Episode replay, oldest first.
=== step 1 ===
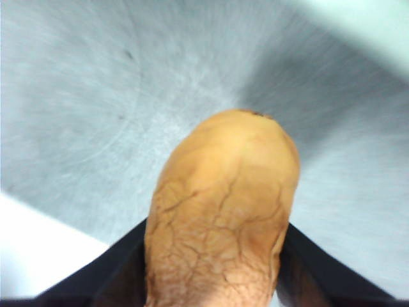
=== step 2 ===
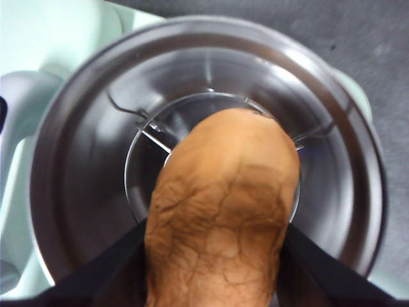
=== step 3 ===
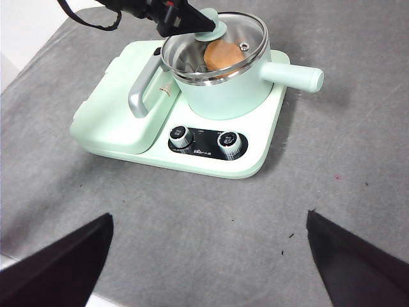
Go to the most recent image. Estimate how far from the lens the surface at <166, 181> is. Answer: 501 mm
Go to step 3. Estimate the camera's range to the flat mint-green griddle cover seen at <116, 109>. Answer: 511 mm
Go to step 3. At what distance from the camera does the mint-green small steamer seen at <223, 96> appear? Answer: 420 mm
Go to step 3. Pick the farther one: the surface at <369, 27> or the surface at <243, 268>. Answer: The surface at <369, 27>
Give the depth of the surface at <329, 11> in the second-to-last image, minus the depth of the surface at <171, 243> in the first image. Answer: 153 mm
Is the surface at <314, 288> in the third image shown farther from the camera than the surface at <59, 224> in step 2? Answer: Yep
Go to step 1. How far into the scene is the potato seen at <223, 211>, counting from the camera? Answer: 85 mm
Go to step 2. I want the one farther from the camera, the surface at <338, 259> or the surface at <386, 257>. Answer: The surface at <386, 257>
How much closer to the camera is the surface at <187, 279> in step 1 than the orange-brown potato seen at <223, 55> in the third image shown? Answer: 335 mm
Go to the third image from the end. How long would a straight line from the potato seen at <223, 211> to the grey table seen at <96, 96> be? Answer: 139 mm
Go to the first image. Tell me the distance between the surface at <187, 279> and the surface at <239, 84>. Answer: 121 mm
